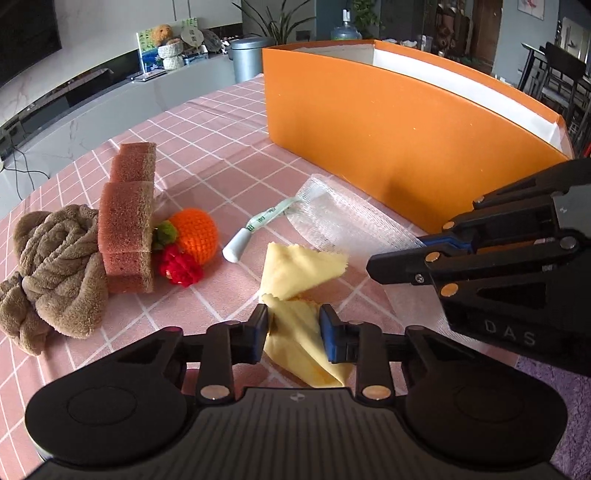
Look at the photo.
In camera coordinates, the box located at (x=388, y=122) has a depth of 18.2 centimetres.
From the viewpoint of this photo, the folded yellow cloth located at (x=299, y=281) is 14.6 centimetres away.
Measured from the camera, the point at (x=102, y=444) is 3.2 centimetres away.
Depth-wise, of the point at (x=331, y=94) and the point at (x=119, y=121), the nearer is the point at (x=331, y=94).
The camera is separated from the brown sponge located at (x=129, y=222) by 13.3 centimetres.
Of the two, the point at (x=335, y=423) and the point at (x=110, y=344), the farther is the point at (x=110, y=344).
